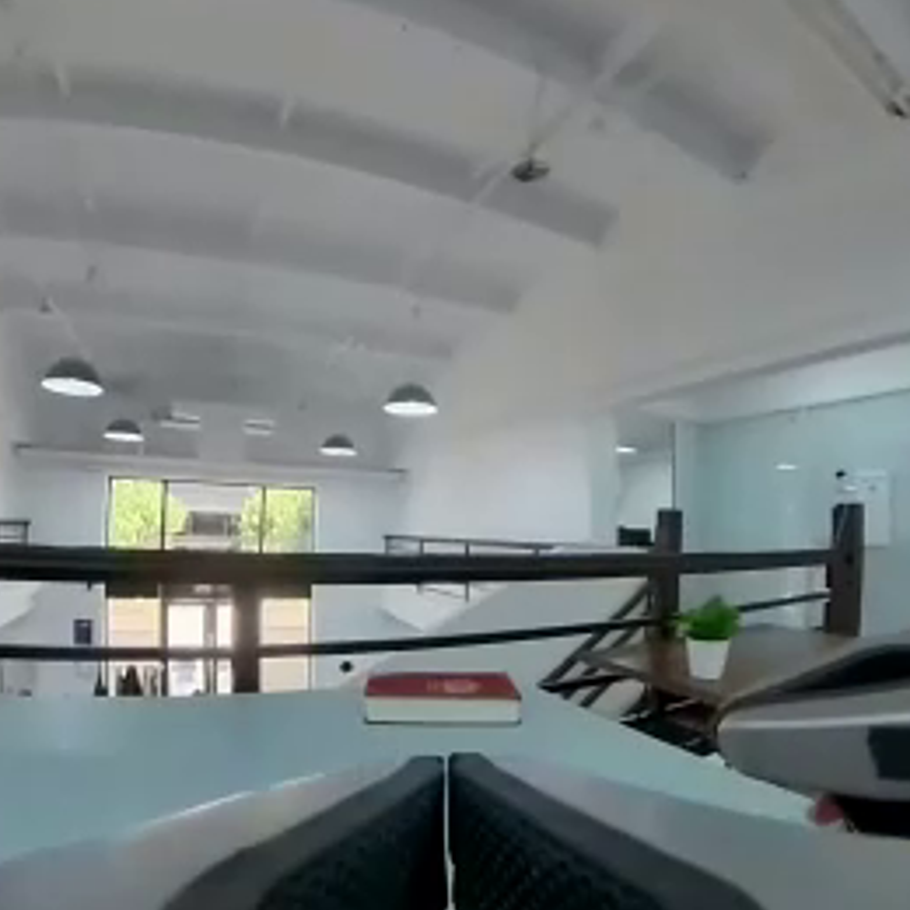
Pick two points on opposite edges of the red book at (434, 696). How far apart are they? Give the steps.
Real span ~ 28.1 cm
Edge pixels: (365, 696), (519, 696)
Span in the image = 519 - 365 = 154 px
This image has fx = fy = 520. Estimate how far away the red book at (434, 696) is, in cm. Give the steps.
Depth = focal length * real span / span in the image = 520 * 28.1 / 154 = 94.9 cm
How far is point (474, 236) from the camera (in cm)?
480.2
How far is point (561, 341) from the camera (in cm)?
535.7
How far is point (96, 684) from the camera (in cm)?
639.3
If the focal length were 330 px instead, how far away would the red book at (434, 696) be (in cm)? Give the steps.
Depth = focal length * real span / span in the image = 330 * 28.1 / 154 = 60.2 cm
